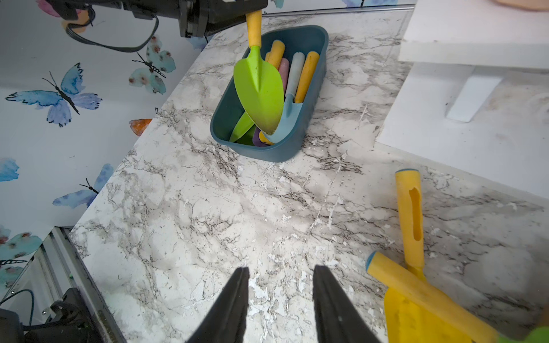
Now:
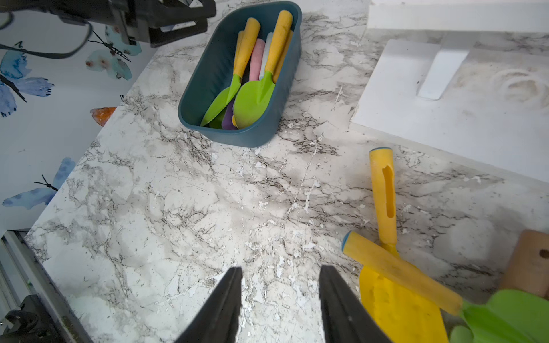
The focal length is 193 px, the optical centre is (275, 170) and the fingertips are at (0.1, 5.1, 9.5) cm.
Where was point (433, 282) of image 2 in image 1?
[464, 312]
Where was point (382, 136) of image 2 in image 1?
[408, 156]
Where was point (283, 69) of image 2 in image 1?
[310, 90]
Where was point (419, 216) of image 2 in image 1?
[447, 241]
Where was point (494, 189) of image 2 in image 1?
[532, 218]
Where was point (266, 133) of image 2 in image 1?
[291, 149]
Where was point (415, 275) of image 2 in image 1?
[444, 303]
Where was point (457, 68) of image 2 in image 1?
[489, 92]
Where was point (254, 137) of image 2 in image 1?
[279, 153]
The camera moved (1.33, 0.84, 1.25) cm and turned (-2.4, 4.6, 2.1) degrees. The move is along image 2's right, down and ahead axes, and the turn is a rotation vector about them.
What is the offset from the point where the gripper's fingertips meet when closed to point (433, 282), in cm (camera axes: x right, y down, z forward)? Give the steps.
Match in image 1: (464, 312)
Lens distortion: small
Corrected for the turn = (464, 312) rotated by (2.4, -4.6, -2.1) degrees = (436, 285)
Disparity in x = 436 − 433 = 3 px, too small to triangulate
Depth by eye ≈ 17.5 cm
Right of the camera ≈ 14.4 cm
Down from the camera ≈ 9.6 cm
From the fingertips = (right, down, depth) − fingertips = (14.4, 9.6, 17.5) − (0.1, 5.1, 9.5) = (14.3, 4.5, 8.0) cm
Between the fingers? no
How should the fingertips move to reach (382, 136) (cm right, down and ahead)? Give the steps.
Match in image 1: (408, 156)
Lens distortion: small
Corrected for the turn = (408, 156) rotated by (2.4, -4.6, -2.1) degrees = (386, 144)
Disparity in y = 144 − 136 = 8 px, too small to triangulate
Depth by eye ≈ 25.8 cm
Right of the camera ≈ 14.3 cm
Down from the camera ≈ -4.3 cm
From the fingertips = (right, down, depth) − fingertips = (14.3, -4.3, 25.8) − (0.1, 5.1, 9.5) = (14.2, -9.4, 16.3) cm
Between the fingers? no
